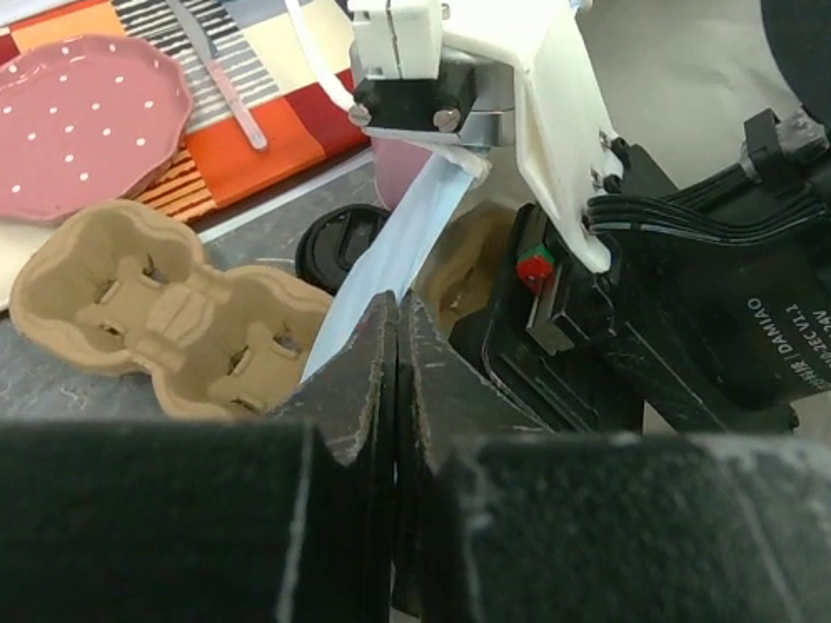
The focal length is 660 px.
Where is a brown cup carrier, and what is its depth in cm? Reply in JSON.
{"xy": [120, 293], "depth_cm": 41.4}
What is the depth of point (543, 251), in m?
0.166
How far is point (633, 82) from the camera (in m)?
0.260
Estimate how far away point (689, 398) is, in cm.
15.5
